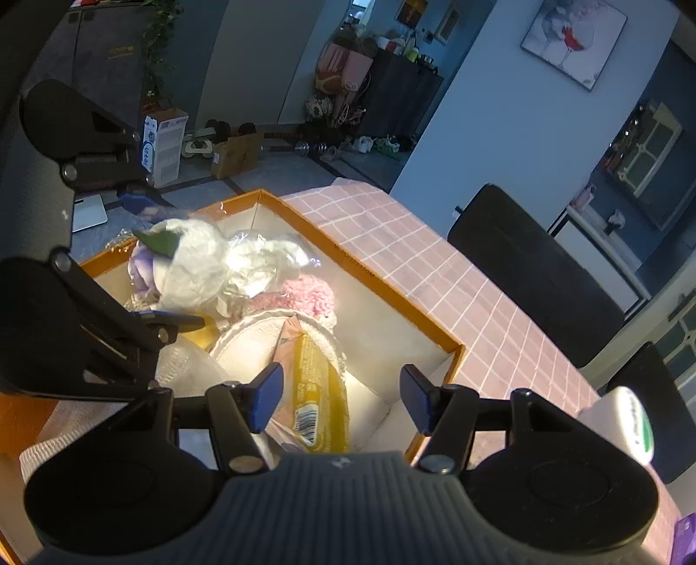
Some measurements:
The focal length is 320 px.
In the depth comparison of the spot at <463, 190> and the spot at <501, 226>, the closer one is the spot at <501, 226>.
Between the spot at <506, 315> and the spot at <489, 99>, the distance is 1.48 m.
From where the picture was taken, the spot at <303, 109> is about 2.38 m away.
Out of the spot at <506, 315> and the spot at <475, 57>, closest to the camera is the spot at <506, 315>.
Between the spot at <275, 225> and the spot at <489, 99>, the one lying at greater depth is the spot at <489, 99>.
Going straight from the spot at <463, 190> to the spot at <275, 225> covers 1.71 m.
